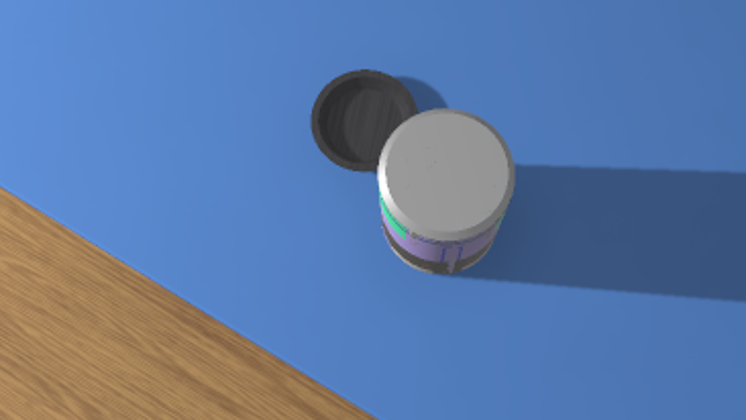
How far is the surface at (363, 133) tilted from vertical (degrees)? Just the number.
90

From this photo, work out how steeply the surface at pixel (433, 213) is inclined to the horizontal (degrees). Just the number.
0

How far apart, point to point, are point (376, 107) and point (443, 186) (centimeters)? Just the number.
14.0

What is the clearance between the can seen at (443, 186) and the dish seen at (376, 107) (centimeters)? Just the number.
0.6

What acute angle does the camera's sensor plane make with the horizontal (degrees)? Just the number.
14

